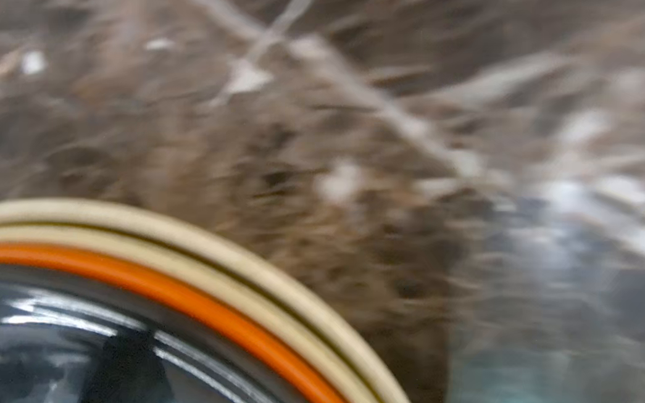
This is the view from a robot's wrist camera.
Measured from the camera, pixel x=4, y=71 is 0.080 m away.
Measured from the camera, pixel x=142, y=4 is 0.074 m away.
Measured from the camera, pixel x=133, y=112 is 0.082 m away.
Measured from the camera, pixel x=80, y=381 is 0.077 m away.
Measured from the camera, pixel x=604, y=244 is 0.085 m away.
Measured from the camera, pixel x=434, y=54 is 0.075 m away.
